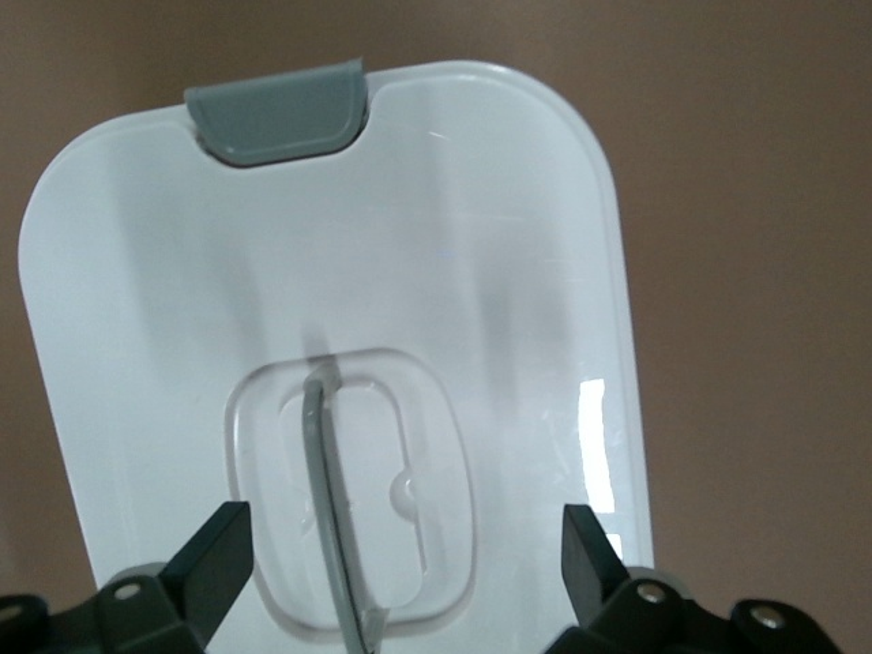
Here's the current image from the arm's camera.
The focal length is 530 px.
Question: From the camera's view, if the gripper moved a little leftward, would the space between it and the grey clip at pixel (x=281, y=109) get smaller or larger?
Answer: smaller

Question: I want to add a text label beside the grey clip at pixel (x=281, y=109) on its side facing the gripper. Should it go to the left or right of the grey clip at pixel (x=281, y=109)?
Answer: right

